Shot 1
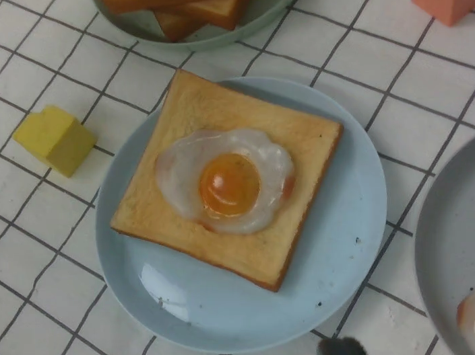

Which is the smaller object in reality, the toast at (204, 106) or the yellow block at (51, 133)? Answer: yellow block
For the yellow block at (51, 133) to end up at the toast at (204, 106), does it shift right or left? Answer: right
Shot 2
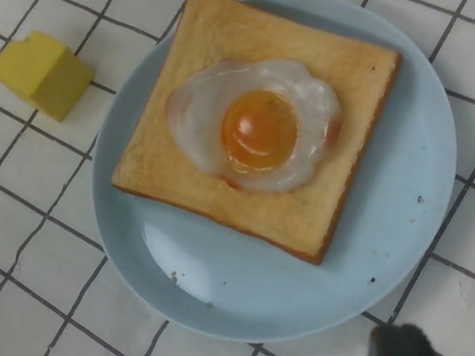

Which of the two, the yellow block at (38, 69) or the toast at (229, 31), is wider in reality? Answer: toast
